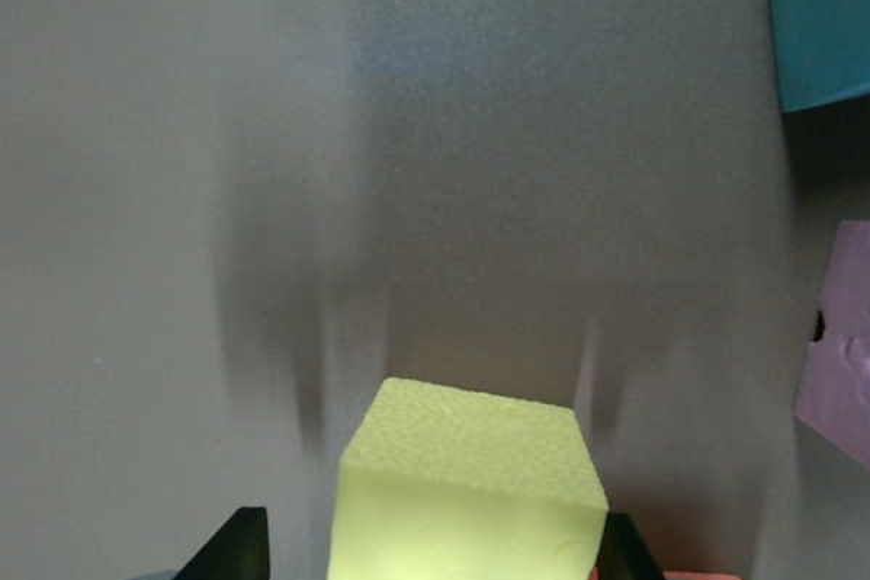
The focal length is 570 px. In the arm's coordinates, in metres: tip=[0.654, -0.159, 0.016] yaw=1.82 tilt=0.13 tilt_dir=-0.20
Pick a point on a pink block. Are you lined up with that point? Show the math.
Pink block: pixel (863, 396)
Going straight down, the gripper lands at: (434, 541)
Offset right in the image ≈ 0.115 m
Offset up in the image ≈ 0.045 m
Image right, in the arm's axes = (cos(yaw), sin(yaw)) = (cos(1.82), sin(1.82)) = (-0.247, 0.969)
Image up, in the arm's axes = (-sin(yaw), cos(yaw)) = (-0.969, -0.247)
Move = offset right * image right + offset up * image up = 0.115 * (-0.247, 0.969) + 0.045 * (-0.969, -0.247) = (-0.072, 0.100) m
Target = tip + move = (0.654, -0.159) + (-0.072, 0.100) = (0.582, -0.059) m
Length of the move = sqrt((-0.072)^2 + 0.100^2) = 0.123 m
Lined up (within 0.02 m)? 0.123 >= 0.02, so no
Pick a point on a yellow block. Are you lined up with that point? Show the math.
Yellow block: pixel (472, 503)
Going straight down, the gripper lands at: (434, 541)
Offset right in the image ≈ 0.013 m
Offset up in the image ≈ 0.033 m
Image right, in the arm's axes = (cos(yaw), sin(yaw)) = (cos(1.82), sin(1.82)) = (-0.247, 0.969)
Image up, in the arm's axes = (-sin(yaw), cos(yaw)) = (-0.969, -0.247)
Move = offset right * image right + offset up * image up = 0.013 * (-0.247, 0.969) + 0.033 * (-0.969, -0.247) = (-0.035, 0.004) m
Target = tip + move = (0.654, -0.159) + (-0.035, 0.004) = (0.619, -0.155) m
Length of the move = sqrt((-0.035)^2 + 0.004^2) = 0.035 m
Lined up (within 0.02 m)? 0.035 >= 0.02, so no
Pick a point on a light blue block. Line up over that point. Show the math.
Light blue block: pixel (850, 31)
Going straight down, the gripper lands at: (434, 541)
Offset right in the image ≈ 0.099 m
Offset up in the image ≈ 0.132 m
Image right, in the arm's axes = (cos(yaw), sin(yaw)) = (cos(1.82), sin(1.82)) = (-0.247, 0.969)
Image up, in the arm's axes = (-sin(yaw), cos(yaw)) = (-0.969, -0.247)
Move = offset right * image right + offset up * image up = 0.099 * (-0.247, 0.969) + 0.132 * (-0.969, -0.247) = (-0.152, 0.063) m
Target = tip + move = (0.654, -0.159) + (-0.152, 0.063) = (0.502, -0.096) m
Length of the move = sqrt((-0.152)^2 + 0.063^2) = 0.165 m
Lined up already (within 0.02 m)? 0.165 >= 0.02, so no
